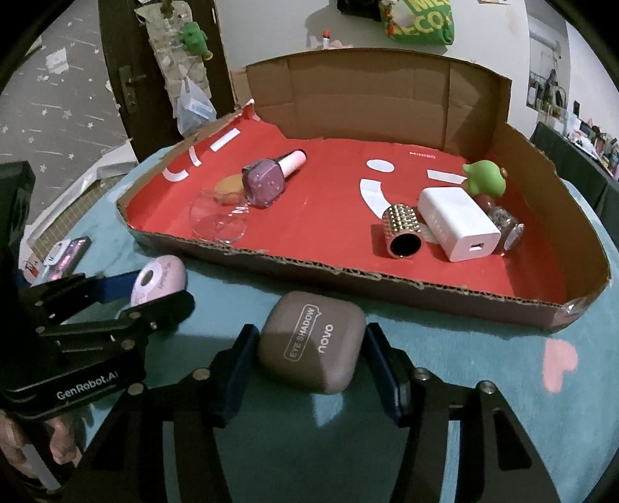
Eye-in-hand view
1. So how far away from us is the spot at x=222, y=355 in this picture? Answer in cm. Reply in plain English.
Around 8.9 cm.
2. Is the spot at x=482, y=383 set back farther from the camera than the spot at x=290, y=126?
no
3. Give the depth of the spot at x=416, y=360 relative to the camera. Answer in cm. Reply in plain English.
Close to 11.1 cm.
